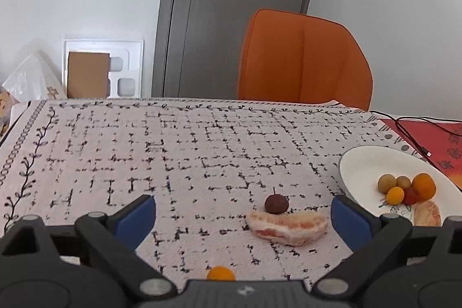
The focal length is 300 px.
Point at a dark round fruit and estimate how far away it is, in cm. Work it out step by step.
Location: (276, 203)
Endpoints: (264, 204), (289, 204)
Apparent size = 289 - 264 = 25 px
Actual size ≈ 2.7 cm
Depth = focal length * actual size / apparent size = 300 * 2.7 / 25 = 32.4 cm
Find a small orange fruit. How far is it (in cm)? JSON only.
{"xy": [221, 273], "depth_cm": 22.1}
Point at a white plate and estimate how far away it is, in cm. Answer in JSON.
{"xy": [361, 164], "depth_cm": 40.3}
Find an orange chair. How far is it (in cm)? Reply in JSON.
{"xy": [305, 58], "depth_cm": 90.6}
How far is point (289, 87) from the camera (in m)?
0.88
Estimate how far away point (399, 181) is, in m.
0.38
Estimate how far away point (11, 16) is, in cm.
122.9
